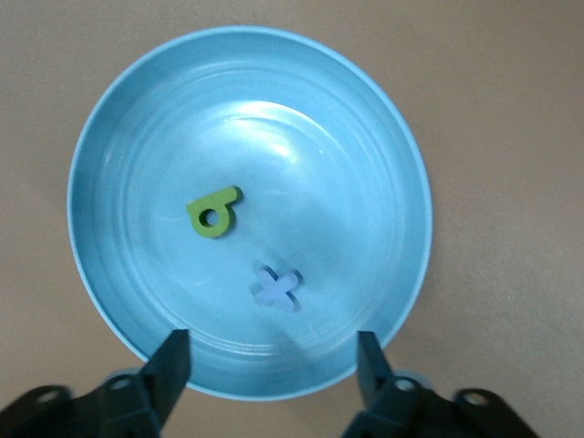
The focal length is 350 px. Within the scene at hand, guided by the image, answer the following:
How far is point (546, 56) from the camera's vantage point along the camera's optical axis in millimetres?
177

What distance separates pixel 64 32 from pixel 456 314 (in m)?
0.288

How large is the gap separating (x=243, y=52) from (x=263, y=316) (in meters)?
0.148

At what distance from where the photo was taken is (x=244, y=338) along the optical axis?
0.216 meters

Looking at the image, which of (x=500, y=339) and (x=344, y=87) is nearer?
(x=344, y=87)

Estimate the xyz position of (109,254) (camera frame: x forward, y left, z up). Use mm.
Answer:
(215, 114, -19)

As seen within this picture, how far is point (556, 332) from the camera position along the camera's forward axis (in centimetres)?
19.6

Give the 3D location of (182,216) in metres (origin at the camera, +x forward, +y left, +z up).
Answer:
(0.213, 0.068, 0.004)

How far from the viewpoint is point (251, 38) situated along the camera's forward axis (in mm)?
175

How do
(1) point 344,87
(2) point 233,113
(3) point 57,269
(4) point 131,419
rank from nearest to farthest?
(4) point 131,419, (1) point 344,87, (2) point 233,113, (3) point 57,269

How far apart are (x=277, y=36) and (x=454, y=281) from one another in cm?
16.1

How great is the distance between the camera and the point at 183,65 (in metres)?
0.186

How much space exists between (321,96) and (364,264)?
0.094 metres

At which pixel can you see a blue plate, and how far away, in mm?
(401,164), 176 mm

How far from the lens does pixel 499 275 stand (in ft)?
0.643

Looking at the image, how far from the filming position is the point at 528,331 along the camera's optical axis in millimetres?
198

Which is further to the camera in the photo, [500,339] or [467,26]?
[500,339]

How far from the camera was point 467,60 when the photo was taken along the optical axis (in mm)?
183
